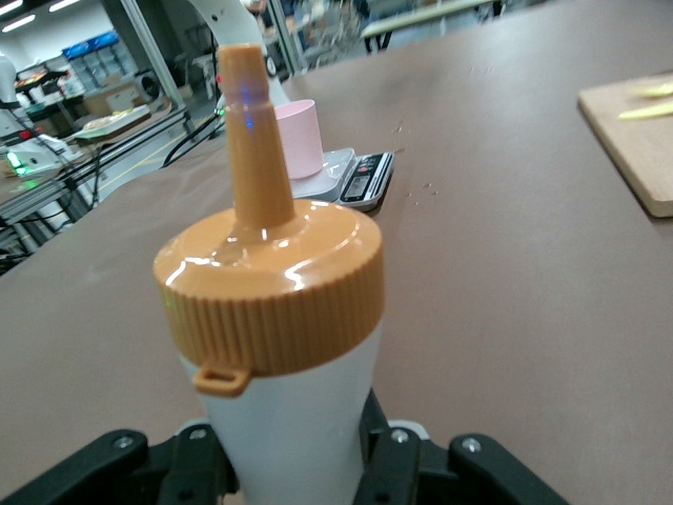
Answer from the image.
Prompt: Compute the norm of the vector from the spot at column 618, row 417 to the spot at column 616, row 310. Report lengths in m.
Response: Approximately 0.083 metres.

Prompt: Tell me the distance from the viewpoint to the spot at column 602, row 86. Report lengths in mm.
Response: Approximately 610 millimetres.

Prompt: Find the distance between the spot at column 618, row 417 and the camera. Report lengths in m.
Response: Approximately 0.213 metres.

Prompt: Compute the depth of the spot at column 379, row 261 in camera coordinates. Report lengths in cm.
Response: Approximately 8.5 centimetres.

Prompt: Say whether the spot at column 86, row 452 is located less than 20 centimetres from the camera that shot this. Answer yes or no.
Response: Yes.

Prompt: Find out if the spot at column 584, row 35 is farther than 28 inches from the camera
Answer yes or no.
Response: Yes.

